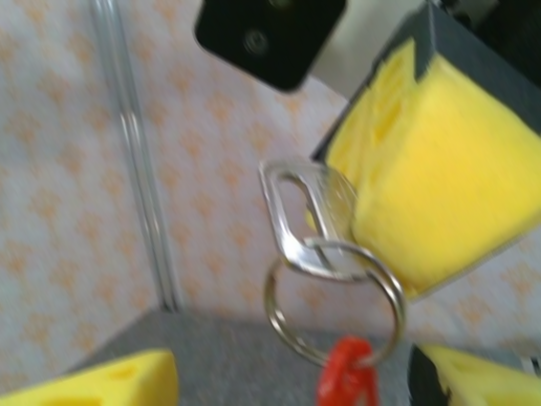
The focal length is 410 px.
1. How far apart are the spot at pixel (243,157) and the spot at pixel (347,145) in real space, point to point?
67.1 centimetres
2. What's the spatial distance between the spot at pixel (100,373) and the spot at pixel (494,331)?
73.1 centimetres
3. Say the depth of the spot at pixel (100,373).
7.8 centimetres
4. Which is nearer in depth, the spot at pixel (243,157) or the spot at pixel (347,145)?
the spot at pixel (347,145)
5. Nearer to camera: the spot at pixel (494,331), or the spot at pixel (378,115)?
the spot at pixel (378,115)
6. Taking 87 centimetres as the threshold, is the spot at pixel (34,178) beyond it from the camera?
no
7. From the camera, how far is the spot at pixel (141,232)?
88.1 centimetres
